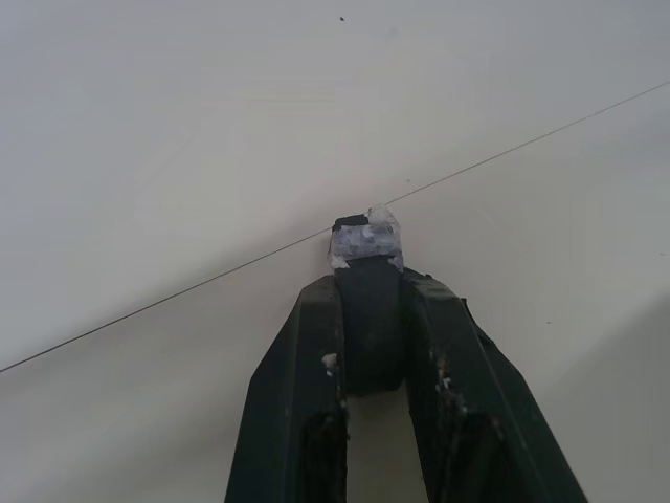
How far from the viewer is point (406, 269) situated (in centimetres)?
9.9

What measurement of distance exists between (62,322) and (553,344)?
0.394 feet

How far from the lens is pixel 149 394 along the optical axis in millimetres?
92

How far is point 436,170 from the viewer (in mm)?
129

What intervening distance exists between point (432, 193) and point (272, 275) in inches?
2.14

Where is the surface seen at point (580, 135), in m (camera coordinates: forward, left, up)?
(0.143, -0.086, 0.041)

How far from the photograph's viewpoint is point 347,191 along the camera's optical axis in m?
0.122

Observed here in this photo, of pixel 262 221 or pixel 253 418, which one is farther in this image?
pixel 262 221

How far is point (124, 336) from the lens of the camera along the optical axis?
0.099 meters

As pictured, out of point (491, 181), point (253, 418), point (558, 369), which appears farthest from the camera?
point (491, 181)

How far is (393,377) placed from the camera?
86 millimetres

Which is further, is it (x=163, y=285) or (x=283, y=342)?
(x=163, y=285)

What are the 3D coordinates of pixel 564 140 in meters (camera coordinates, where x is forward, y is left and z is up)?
(0.141, -0.079, 0.039)

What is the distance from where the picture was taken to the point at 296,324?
73mm

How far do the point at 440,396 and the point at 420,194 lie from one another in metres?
0.074

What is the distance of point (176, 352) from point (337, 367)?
50 mm

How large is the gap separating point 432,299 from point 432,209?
51 mm

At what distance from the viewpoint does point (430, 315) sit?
0.240ft

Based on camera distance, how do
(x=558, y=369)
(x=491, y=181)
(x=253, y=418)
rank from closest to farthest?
(x=253, y=418) < (x=558, y=369) < (x=491, y=181)

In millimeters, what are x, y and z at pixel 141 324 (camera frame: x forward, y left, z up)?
(100, 47, -17)

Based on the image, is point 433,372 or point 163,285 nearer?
point 433,372

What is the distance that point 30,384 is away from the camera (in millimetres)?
94
